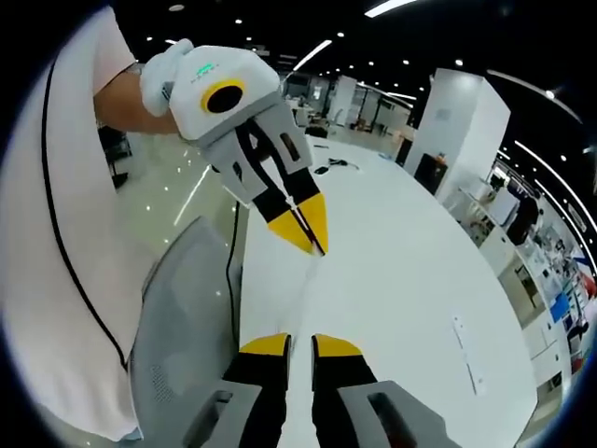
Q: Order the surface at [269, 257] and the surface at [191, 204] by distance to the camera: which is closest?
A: surface at [269, 257]
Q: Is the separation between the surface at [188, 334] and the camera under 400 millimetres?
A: Yes.
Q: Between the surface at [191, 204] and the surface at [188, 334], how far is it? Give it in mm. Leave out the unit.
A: 2488
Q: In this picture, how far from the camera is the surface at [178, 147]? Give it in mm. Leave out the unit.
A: 3458
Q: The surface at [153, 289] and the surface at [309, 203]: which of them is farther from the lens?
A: surface at [153, 289]
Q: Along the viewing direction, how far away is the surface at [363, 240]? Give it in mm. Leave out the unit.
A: 604
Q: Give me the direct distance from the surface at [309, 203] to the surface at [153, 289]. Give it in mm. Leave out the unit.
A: 243
